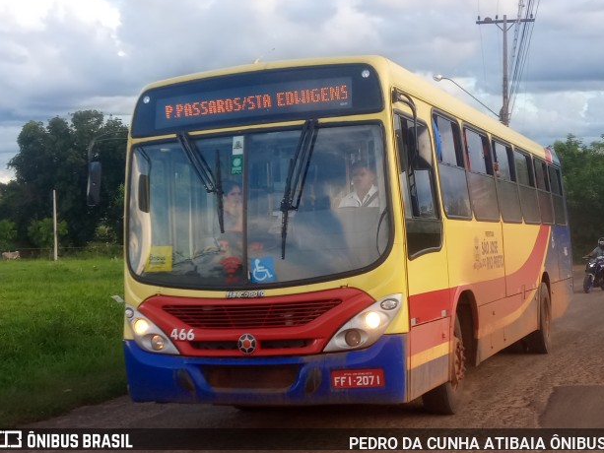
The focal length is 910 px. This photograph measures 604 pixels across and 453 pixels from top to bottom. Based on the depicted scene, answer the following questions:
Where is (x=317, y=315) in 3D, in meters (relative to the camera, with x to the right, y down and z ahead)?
(0.12, 0.67, 6.84)

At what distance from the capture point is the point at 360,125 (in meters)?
7.16

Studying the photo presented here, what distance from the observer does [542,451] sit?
6.88 m

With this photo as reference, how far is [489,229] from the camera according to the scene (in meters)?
10.1

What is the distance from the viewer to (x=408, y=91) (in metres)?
7.85

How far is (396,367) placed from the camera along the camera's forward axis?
268 inches

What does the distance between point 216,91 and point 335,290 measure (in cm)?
206

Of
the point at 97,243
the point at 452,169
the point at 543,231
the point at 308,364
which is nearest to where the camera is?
the point at 308,364

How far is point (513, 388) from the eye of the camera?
9.75 metres

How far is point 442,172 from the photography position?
8.53 meters

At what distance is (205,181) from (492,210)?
14.1 ft

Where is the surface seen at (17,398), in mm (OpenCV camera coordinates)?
(-3108, 1877, 9886)

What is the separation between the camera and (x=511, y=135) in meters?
12.6

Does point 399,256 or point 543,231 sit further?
point 543,231

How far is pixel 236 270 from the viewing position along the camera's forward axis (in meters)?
7.06

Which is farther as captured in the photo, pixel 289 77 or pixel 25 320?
pixel 25 320

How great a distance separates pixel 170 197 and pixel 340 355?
1955mm

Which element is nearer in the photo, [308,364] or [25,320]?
[308,364]

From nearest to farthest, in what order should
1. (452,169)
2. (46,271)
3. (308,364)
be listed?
(308,364), (452,169), (46,271)

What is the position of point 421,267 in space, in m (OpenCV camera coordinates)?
(0.97, 0.33, 7.37)

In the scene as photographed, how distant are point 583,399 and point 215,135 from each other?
4.47 m

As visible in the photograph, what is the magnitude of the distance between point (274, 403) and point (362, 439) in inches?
38.5

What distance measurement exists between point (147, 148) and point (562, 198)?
10168 mm
